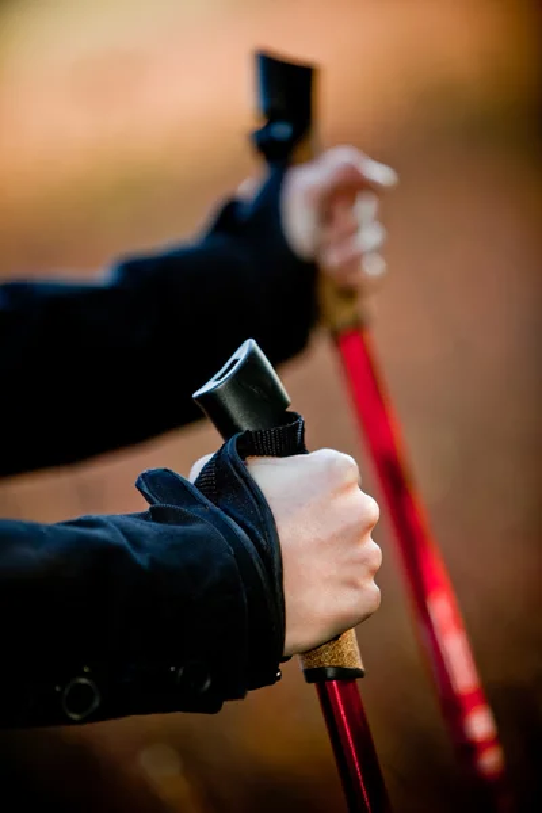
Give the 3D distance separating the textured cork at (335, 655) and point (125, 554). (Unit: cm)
Close to 11.7 centimeters.
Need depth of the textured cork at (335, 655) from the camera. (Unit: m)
Approximately 0.531 meters.
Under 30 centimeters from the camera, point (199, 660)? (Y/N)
N.
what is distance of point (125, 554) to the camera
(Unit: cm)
The camera is 49.1 centimeters from point (125, 554).
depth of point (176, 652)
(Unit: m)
About 0.494 meters.
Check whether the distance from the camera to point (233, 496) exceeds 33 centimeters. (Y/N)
Y.
